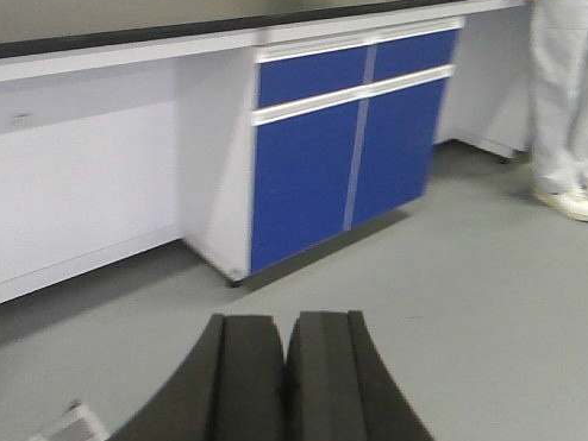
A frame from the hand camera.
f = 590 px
Which is closer to where the photo was taken from, the point at (536, 303) or the point at (306, 32)? Use a full sentence.
Weighing the point at (536, 303) against the point at (306, 32) for camera distance, the nearer is the point at (306, 32).
Out of the point at (582, 81) and the point at (101, 209), which one is the farther away? Use a full sentence.
Between the point at (582, 81) and the point at (101, 209), the one lying at greater depth is the point at (582, 81).
What depth would a depth sensor at the camera report for the point at (91, 44)? Use a full sentence.
The z-distance from the camera to the point at (91, 44) is 1.00 m.
